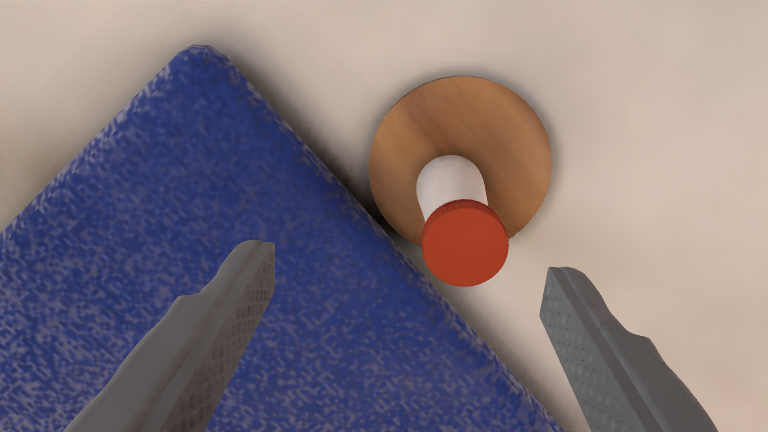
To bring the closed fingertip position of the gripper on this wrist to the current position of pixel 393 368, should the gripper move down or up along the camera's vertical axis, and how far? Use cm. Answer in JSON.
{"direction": "down", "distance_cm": 6.8}

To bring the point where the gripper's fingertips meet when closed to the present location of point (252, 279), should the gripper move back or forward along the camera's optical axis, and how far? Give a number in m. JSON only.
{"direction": "back", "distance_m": 0.026}

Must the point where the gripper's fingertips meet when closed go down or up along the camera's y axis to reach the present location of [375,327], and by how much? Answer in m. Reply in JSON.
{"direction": "down", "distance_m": 0.043}

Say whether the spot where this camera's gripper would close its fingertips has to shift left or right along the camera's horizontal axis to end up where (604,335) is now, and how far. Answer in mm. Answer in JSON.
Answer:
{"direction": "right", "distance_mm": 43}

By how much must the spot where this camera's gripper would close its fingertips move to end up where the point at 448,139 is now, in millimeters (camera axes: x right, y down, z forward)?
(27, -60, 127)

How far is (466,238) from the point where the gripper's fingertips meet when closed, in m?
0.056

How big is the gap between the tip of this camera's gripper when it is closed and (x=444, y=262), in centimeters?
5.5

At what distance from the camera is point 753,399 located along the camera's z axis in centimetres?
35.3

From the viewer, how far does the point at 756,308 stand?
33.3 centimetres

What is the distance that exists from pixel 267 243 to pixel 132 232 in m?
0.165

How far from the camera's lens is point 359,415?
1.073 ft

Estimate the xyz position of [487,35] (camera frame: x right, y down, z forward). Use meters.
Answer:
(0.054, -0.094, 0.289)

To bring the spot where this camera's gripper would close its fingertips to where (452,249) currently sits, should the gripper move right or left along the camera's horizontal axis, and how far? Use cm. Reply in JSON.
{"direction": "right", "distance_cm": 1.9}

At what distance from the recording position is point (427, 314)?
0.306 m

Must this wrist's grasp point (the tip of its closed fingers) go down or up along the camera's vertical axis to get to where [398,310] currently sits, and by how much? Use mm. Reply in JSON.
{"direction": "down", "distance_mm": 33}

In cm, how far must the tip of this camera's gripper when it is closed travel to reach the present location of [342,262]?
13.2

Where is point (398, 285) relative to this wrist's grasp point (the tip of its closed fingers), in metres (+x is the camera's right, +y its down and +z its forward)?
(0.000, 0.019, 0.134)

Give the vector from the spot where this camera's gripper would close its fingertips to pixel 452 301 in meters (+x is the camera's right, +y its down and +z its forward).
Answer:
(0.034, 0.033, 0.172)

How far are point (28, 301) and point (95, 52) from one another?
0.144m

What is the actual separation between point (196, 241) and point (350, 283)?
0.085m
